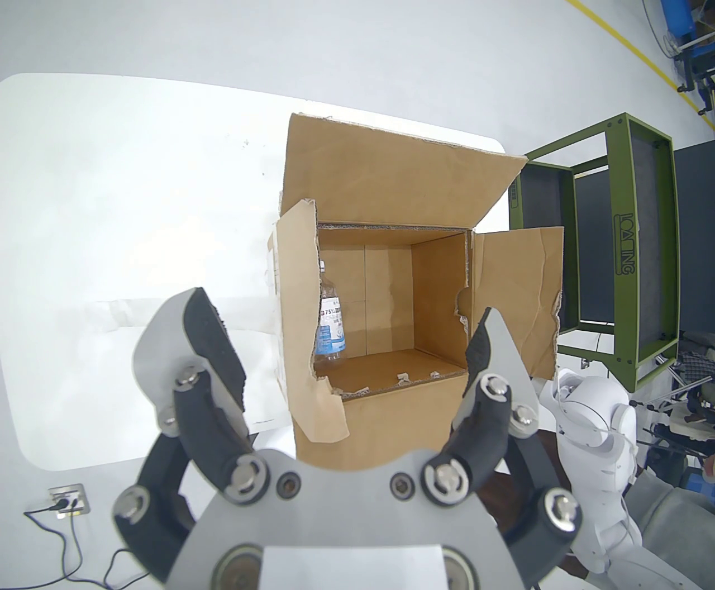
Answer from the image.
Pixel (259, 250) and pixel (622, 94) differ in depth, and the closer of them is pixel (259, 250).
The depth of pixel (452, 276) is 46.0 cm.
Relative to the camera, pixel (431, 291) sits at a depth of 51.5 cm.
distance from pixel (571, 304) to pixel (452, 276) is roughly 99.6 cm
